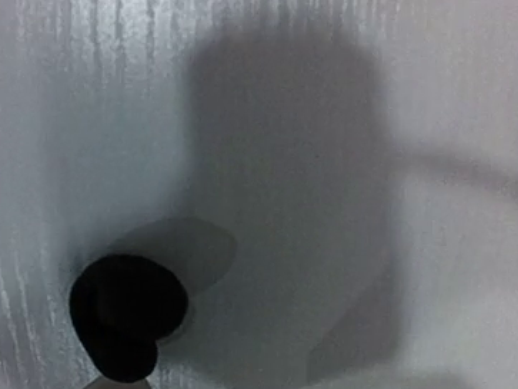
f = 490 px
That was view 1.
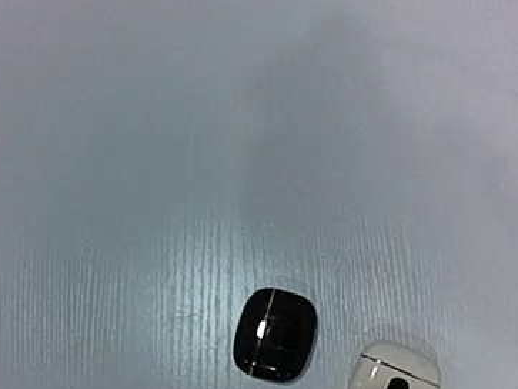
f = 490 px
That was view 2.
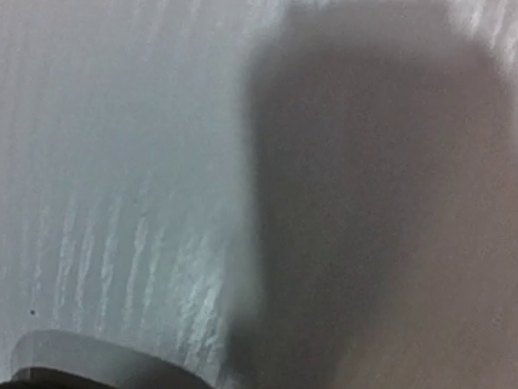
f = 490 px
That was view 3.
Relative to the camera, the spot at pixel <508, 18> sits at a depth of 5.8 centimeters.
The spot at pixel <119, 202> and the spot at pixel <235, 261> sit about 2.1 centimeters from each other.
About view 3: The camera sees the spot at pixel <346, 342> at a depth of 7.5 centimeters.
